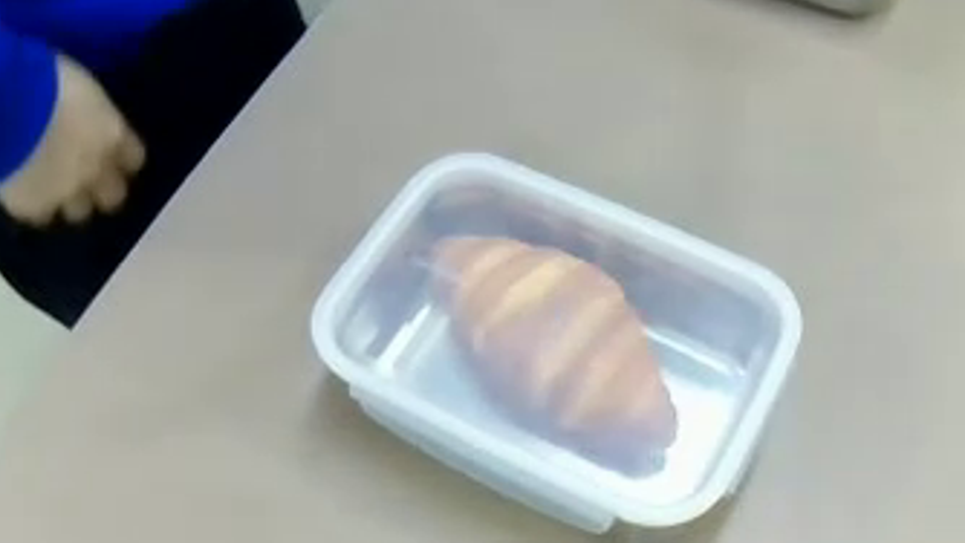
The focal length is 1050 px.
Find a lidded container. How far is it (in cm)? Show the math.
Location: (463, 446)
Edge pixels: (345, 259), (763, 435)
Apparent size = √((763 − 345)² + (435 − 259)²) = 454 px
True size ≈ 19.9 cm
Depth = focal length × true size / apparent size = 1050 × 19.9 / 454 = 46.0 cm
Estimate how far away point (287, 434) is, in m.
0.485
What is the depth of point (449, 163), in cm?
49.1
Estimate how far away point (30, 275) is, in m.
0.693
